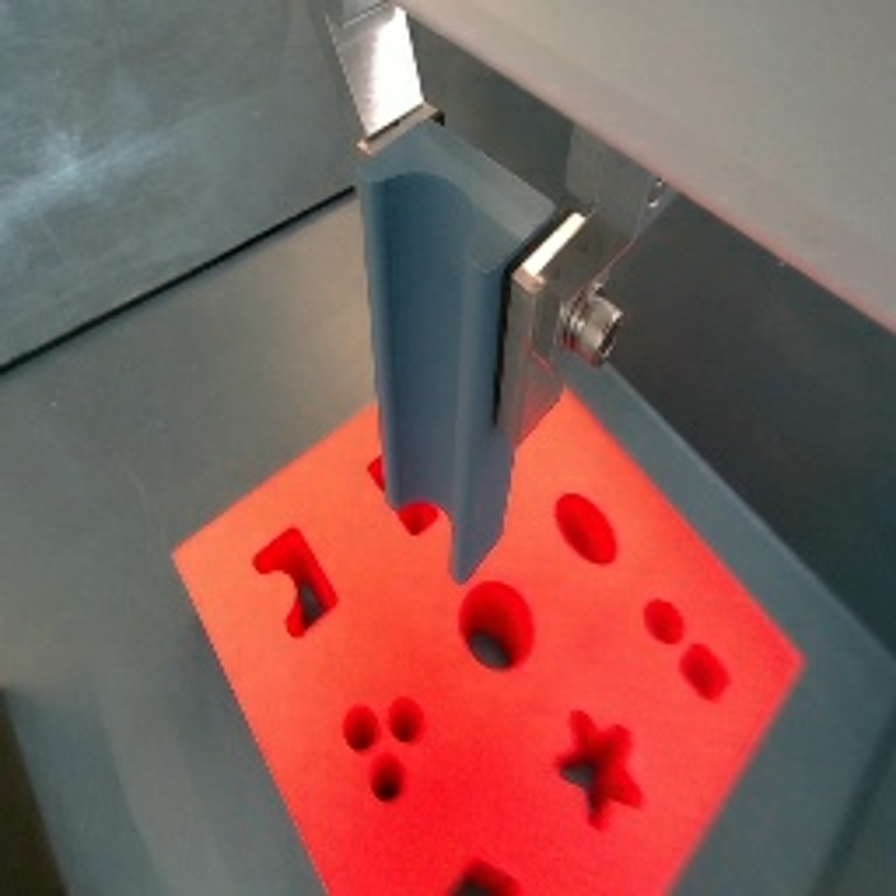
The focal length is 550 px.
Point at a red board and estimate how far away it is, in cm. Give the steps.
Position in the image: (572, 715)
Edges: (291, 815), (686, 525)
Size in pixels = √((686 − 291)² + (815 − 525)²) = 490 px
Real size ≈ 23.1 cm
Distance = focal length × real size / size in pixels = 550 × 23.1 / 490 = 25.9 cm
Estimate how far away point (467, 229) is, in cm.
11.9
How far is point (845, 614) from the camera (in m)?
0.35
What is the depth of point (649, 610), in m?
0.29
